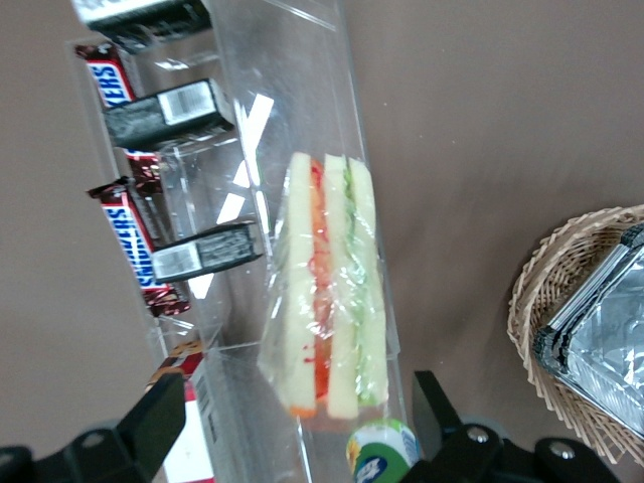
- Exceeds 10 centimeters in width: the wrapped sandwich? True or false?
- False
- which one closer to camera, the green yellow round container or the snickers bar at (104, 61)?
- The green yellow round container is closest.
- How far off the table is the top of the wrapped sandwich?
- Its top is 25.5 centimeters up.
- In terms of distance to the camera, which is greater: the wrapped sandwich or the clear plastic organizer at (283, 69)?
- The clear plastic organizer lies farther out.
